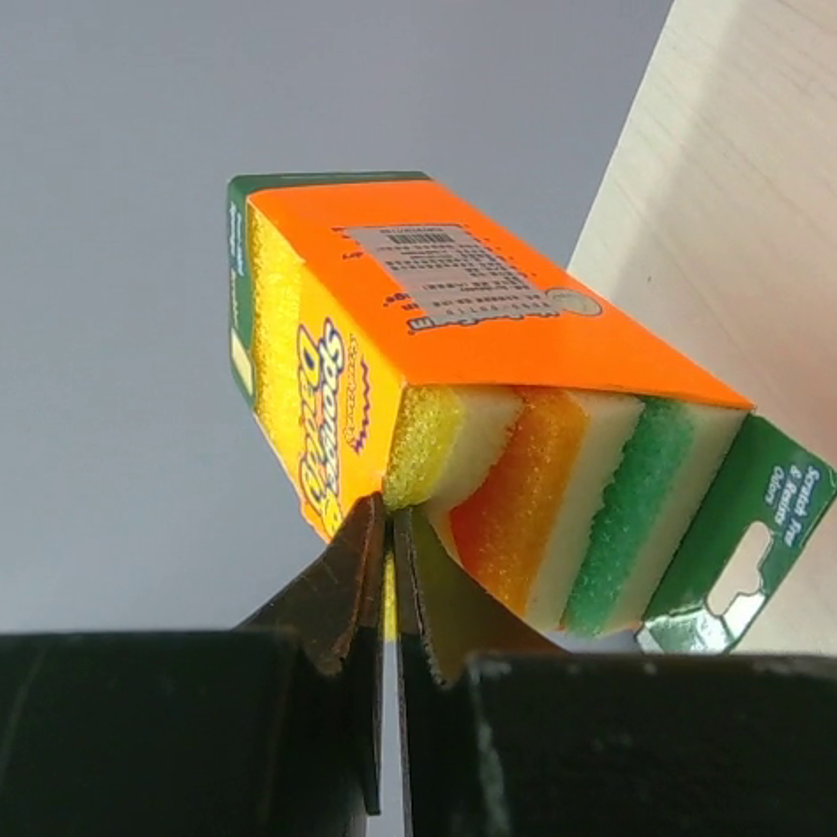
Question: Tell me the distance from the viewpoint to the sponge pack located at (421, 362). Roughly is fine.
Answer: around 13 cm

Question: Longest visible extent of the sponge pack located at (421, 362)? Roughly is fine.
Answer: around 14 cm

